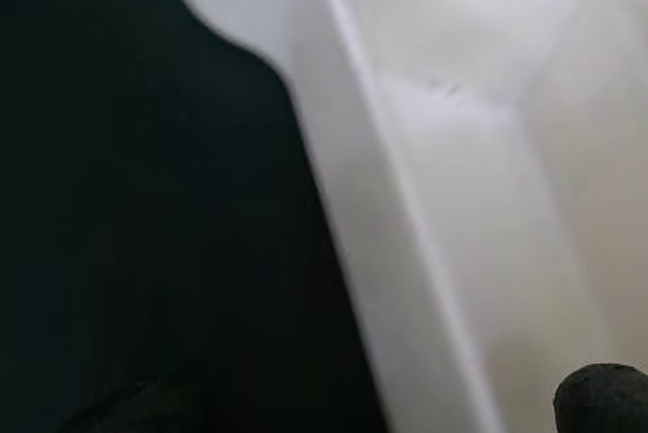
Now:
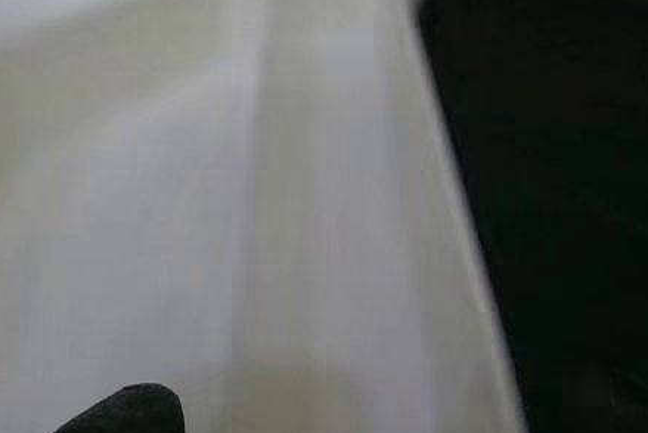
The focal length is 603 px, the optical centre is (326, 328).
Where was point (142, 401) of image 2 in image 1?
on the gripper
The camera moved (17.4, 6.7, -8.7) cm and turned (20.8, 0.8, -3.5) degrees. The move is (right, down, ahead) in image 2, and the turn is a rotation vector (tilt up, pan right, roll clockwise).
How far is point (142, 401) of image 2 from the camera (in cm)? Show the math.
Match in image 1: it moves with the camera, so can't triangulate
Depth by eye: about 9.0 cm
